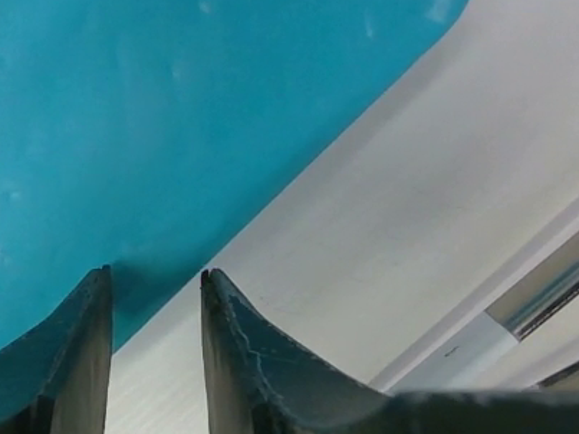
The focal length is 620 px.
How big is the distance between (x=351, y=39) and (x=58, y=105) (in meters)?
0.068

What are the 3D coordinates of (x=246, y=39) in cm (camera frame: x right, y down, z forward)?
(-1.0, -4.0, 14.0)

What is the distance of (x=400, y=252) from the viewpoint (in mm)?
232

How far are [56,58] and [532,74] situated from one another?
0.526ft

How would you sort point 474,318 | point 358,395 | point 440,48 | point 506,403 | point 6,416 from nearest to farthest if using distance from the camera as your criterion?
point 506,403, point 6,416, point 358,395, point 440,48, point 474,318

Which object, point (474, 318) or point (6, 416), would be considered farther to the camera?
point (474, 318)

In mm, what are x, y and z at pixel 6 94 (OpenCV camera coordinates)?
(-64, -28, 131)

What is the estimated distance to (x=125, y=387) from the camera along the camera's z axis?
22.2 centimetres

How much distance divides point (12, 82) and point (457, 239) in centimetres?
16.3

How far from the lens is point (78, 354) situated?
88mm

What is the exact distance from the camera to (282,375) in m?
0.084

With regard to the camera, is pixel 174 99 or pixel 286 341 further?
pixel 174 99

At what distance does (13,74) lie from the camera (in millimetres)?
130

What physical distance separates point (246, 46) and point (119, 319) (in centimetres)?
7.2

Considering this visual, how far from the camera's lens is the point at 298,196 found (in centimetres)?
21.7

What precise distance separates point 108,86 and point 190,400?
0.444 feet

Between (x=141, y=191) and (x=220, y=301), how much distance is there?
40mm

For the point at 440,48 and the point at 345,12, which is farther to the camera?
the point at 440,48

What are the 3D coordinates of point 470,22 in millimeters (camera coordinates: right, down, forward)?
(57, -63, 215)

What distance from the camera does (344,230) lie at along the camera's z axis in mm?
225

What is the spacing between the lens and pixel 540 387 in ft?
0.850

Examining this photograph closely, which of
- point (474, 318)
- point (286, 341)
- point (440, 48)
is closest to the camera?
point (286, 341)

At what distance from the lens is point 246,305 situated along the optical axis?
0.119m
